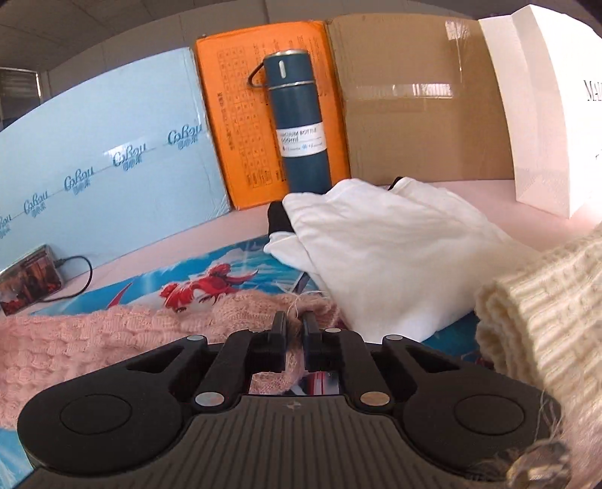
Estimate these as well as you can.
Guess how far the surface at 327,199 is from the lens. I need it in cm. 33.5
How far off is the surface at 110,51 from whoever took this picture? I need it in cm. 253.4
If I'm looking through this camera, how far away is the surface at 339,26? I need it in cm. 29.9
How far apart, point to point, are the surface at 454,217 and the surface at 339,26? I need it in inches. 11.9
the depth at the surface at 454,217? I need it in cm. 25.2
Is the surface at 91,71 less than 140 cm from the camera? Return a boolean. False
